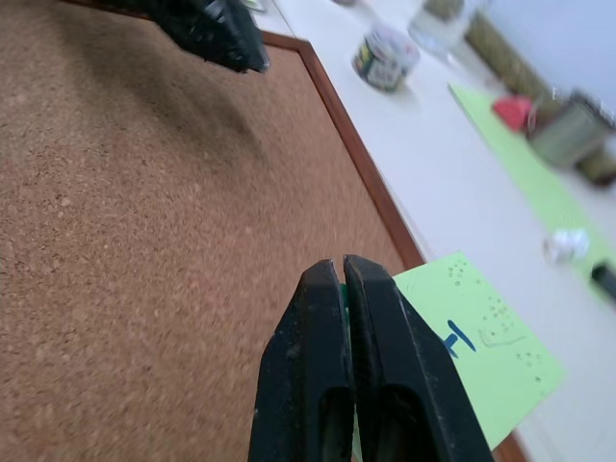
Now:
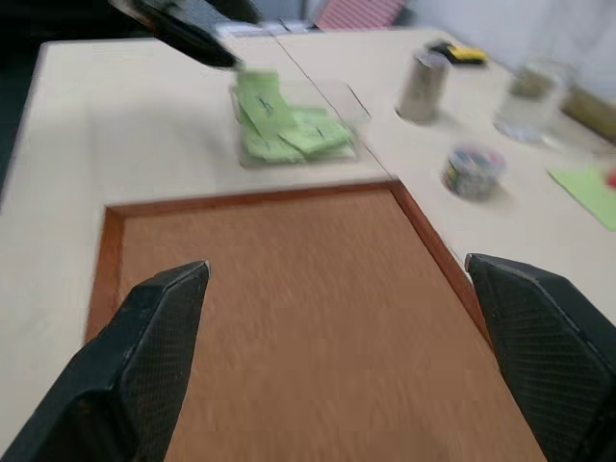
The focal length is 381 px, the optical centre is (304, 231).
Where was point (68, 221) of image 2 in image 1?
out of view
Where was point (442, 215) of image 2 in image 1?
[349, 95]
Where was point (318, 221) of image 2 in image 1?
hidden
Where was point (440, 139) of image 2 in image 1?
[355, 23]
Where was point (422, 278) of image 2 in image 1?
[324, 147]
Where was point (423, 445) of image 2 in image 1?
hidden
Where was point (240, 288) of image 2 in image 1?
[84, 106]
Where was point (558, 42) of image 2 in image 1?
out of view
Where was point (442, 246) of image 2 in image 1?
[348, 121]
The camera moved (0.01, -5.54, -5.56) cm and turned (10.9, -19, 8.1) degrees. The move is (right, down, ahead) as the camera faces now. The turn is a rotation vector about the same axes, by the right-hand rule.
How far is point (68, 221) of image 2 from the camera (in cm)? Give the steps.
In image 1: out of view, so can't triangulate
Depth by eye ~ 33.1 cm
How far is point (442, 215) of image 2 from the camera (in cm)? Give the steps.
In image 1: (349, 95)
Lens distortion: small
Without the rotation = (349, 95) rotated by (-10.9, 19, -8.1) degrees = (465, 150)
Parallax in y = 150 - 215 = -65 px
Pixels from centre = 150 - 231 = -81 px
Depth = (focal length * move down - pixels from centre * move ahead) / parallax = (381 * (-5.54) - (-81) * (-5.56)) / (-65) = (-2110.74 - 450.36) / (-65) = -2561.1 / (-65) = 39.4 cm
